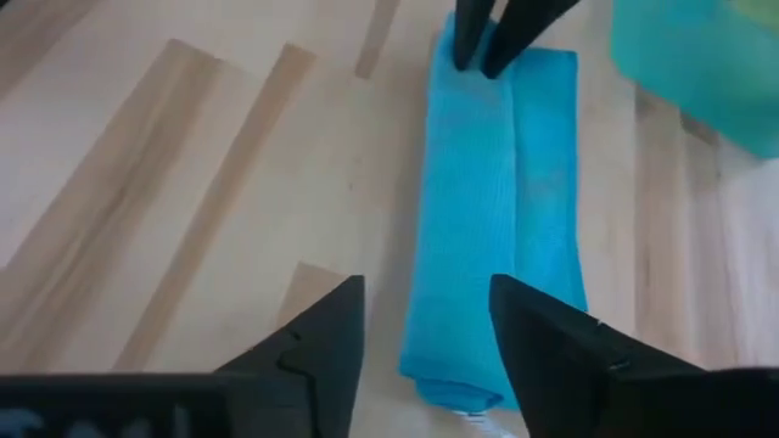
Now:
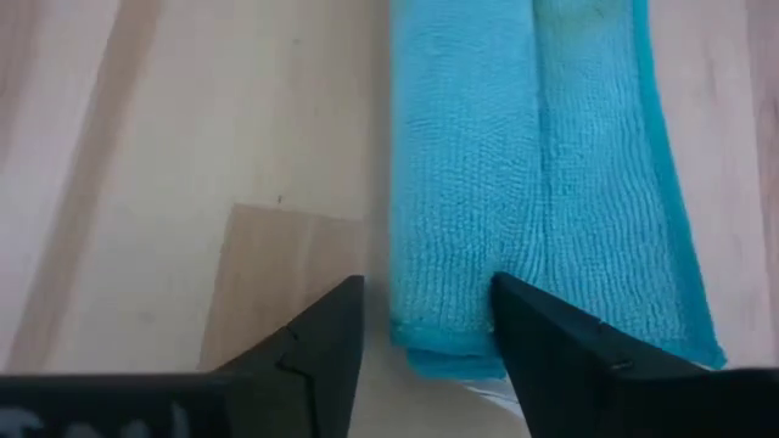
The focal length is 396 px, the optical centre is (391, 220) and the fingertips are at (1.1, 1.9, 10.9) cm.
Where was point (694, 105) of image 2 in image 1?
[600, 256]
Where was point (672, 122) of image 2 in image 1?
[585, 269]
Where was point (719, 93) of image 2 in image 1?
[614, 250]
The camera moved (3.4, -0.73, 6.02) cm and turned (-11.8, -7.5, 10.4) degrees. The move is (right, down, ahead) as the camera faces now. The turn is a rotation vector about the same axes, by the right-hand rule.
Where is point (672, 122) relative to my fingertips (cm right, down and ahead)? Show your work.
In image 1: (585, 269)
Lens distortion: small, but the point shifts too little to triangulate reliably
Depth ≈ 12.8 cm
Right of the camera = (x − centre x) × depth / focal length = (672 − 391) × 12.8 / 396 = 9.1 cm
Down from the camera = (y − centre y) × depth / focal length = (122 − 220) × 12.8 / 396 = -3.2 cm
Offset = (right, down, depth) − fingertips = (9.1, -3.2, 12.8) − (1.1, 1.9, 10.9) = (8.0, -5.1, 1.9) cm
Between the fingers? no
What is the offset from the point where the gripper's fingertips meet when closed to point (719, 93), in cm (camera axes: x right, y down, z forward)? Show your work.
In image 1: (614, 250)
Lens distortion: small
Without the rotation = (614, 250) rotated by (11.8, 7.5, -10.4) degrees = (687, 117)
Disparity in x = 687 − 719 = -32 px
Pixels from centre = 687 − 391 = 296 px
Depth = (focal length × move right − pixels from centre × move ahead) / disparity = (396 × 3.4 − 296 × 6.02) / (-32) = (1346.4 − 1781.92) / (-32) = -435.52 / (-32) = 13.6 cm
Right of the camera ≈ 11.5 cm
Down from the camera ≈ -4.5 cm
Offset = (right, down, depth) − fingertips = (11.5, -4.5, 13.6) − (1.1, 1.9, 10.9) = (10.4, -6.4, 2.7) cm
Between the fingers? no
